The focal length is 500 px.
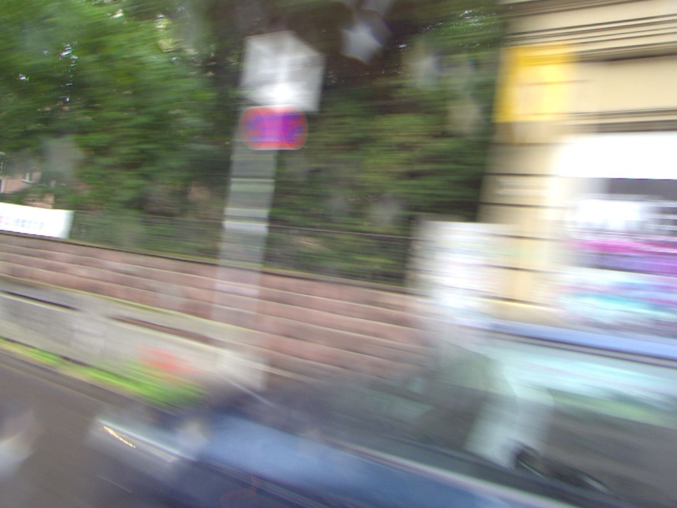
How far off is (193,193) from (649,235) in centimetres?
685

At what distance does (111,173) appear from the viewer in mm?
9400

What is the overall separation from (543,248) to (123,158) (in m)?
7.27

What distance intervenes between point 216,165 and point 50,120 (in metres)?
5.23

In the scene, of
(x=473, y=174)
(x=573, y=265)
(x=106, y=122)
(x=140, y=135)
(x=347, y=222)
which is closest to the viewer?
(x=573, y=265)

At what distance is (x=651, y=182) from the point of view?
5198 millimetres

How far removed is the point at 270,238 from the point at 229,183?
1.19m

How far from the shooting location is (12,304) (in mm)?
6035

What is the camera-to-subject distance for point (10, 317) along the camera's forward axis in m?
6.05

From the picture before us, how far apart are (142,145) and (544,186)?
6.72m

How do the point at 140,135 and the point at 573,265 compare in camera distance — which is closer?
the point at 573,265

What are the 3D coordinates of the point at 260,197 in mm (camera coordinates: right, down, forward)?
(-1247, -865, 7861)

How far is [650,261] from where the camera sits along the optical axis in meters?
5.10

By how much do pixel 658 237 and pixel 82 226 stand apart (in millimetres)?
8956

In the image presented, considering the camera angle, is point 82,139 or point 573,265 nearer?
point 573,265

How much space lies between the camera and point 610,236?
5.30 m

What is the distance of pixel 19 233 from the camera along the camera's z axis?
9.24 meters

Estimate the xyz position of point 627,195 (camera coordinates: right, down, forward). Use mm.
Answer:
(2868, -559, 5301)

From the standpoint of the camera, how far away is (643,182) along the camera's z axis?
5.23 meters

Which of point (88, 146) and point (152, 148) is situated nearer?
point (152, 148)

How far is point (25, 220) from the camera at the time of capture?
32.9 feet

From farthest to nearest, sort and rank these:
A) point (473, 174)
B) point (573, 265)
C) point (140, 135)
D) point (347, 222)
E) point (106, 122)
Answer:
point (106, 122), point (140, 135), point (347, 222), point (473, 174), point (573, 265)

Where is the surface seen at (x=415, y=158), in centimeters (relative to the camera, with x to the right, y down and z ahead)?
(95, -114, 642)
